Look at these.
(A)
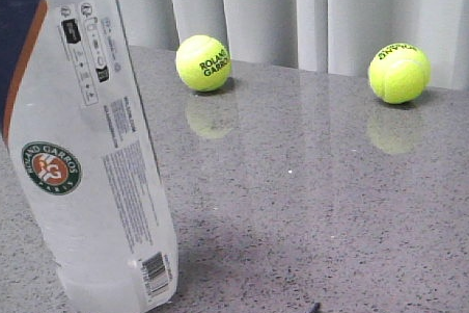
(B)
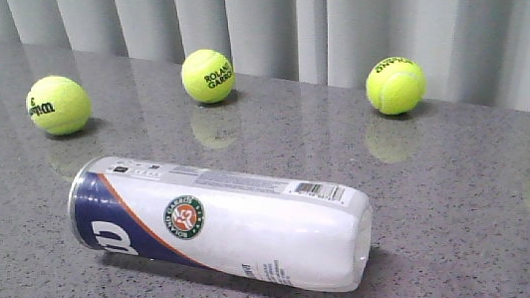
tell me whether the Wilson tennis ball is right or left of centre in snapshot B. right
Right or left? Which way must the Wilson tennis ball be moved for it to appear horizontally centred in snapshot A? left
